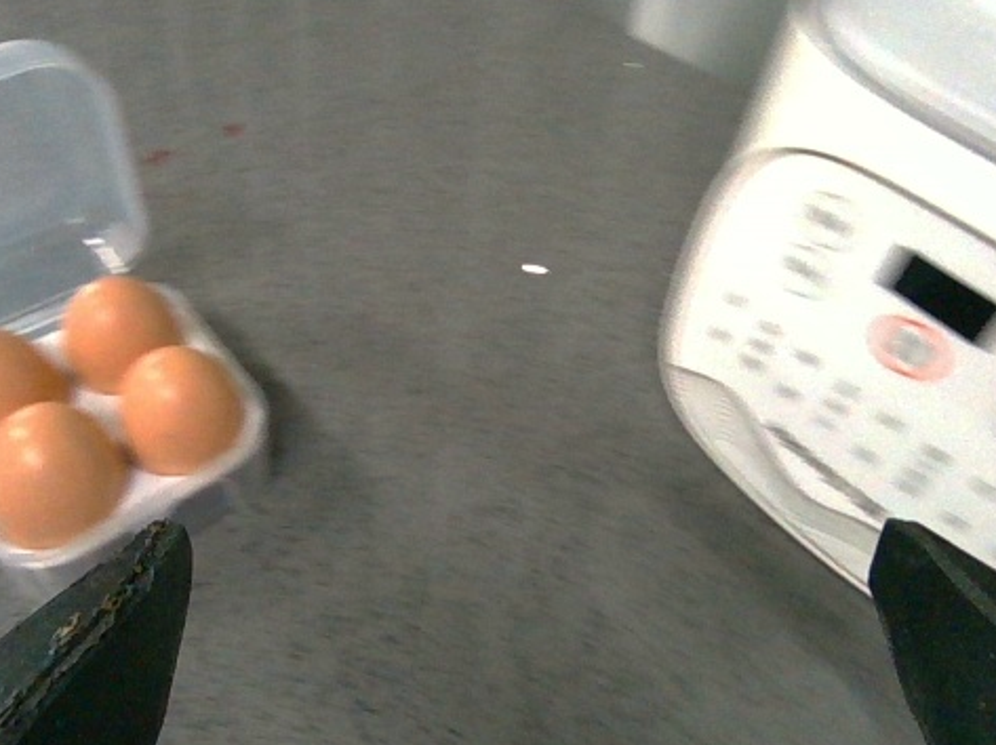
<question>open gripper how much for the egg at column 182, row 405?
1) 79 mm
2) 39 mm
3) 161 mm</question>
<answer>2)</answer>
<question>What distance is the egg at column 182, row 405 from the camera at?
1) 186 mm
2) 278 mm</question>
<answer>2)</answer>
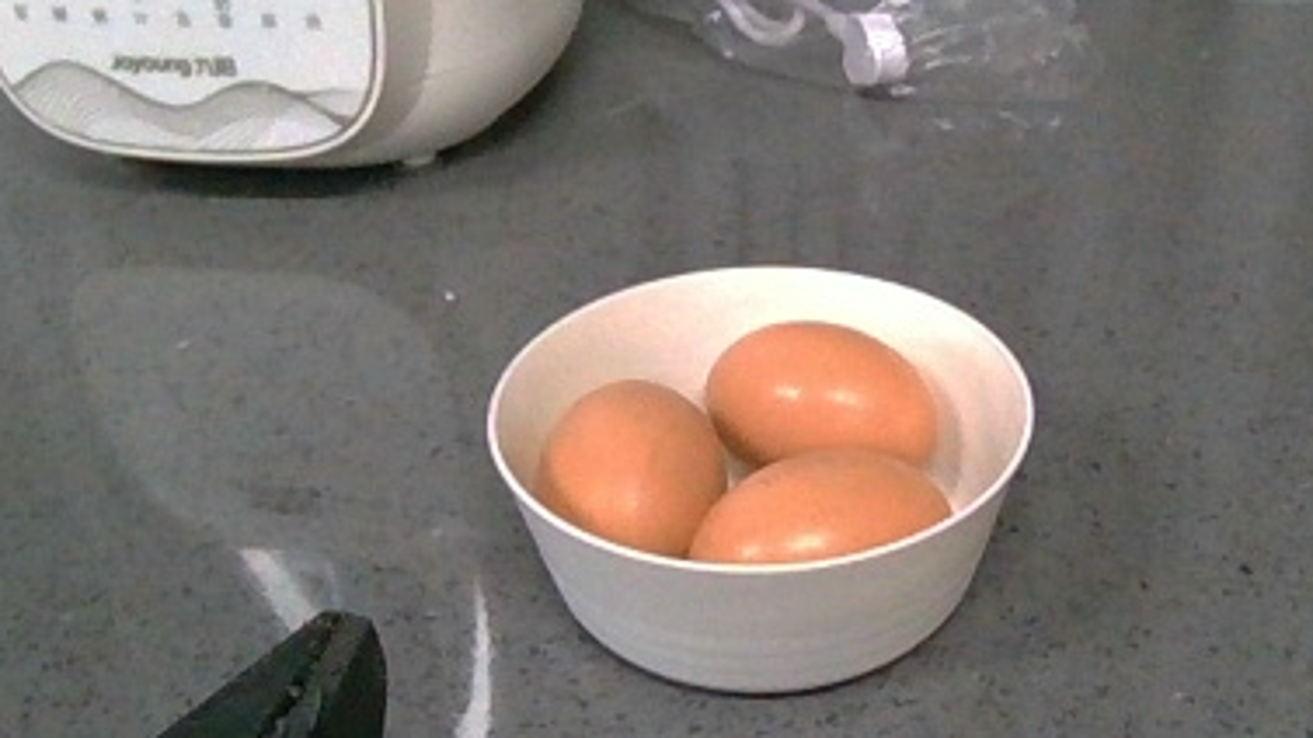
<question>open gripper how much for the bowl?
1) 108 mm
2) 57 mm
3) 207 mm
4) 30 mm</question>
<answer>1)</answer>
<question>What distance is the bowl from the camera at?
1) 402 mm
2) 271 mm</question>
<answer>2)</answer>
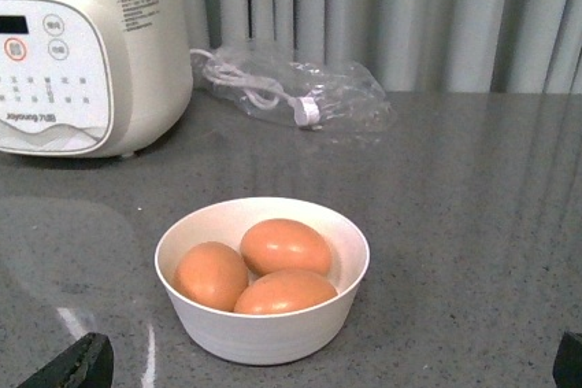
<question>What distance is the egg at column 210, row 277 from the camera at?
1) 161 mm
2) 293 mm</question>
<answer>2)</answer>
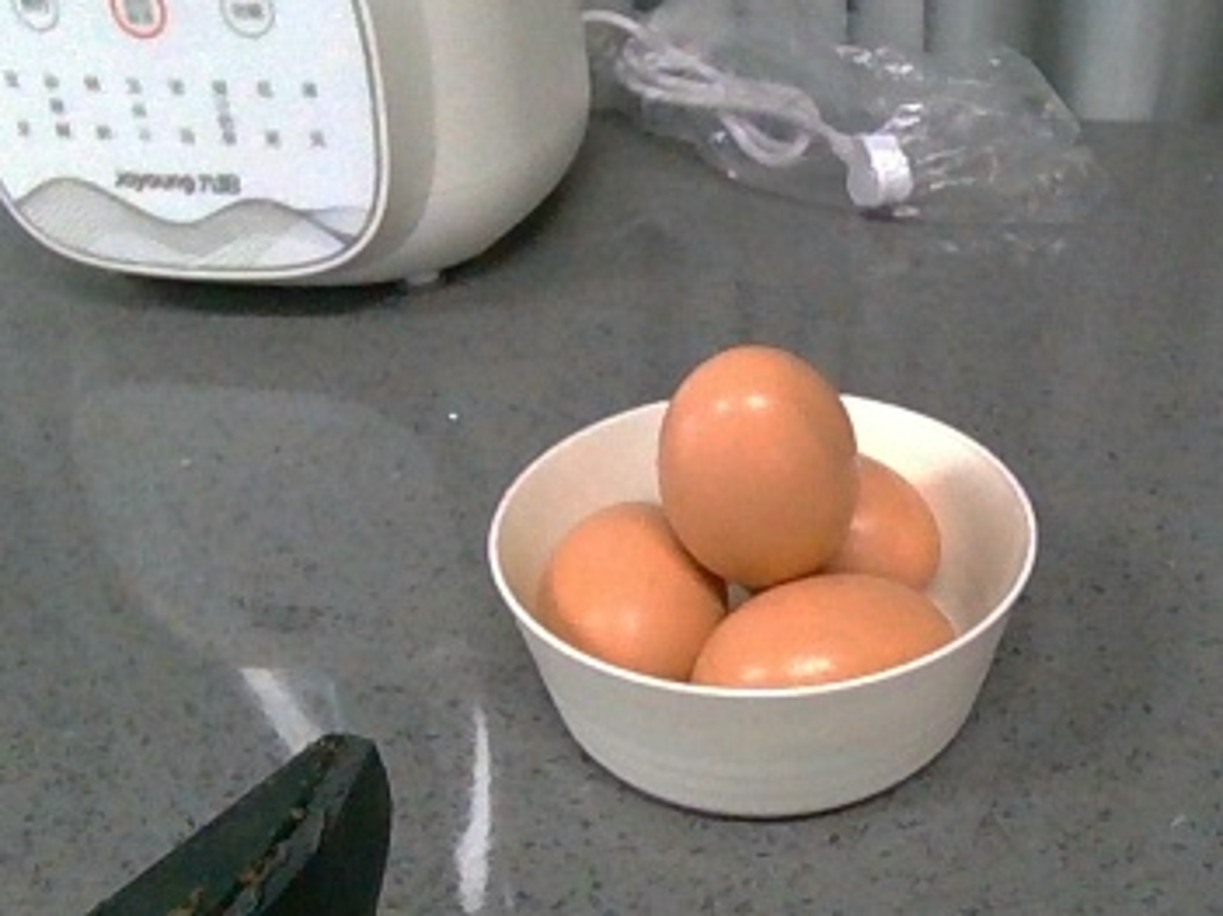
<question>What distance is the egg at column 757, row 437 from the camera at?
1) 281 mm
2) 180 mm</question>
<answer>1)</answer>
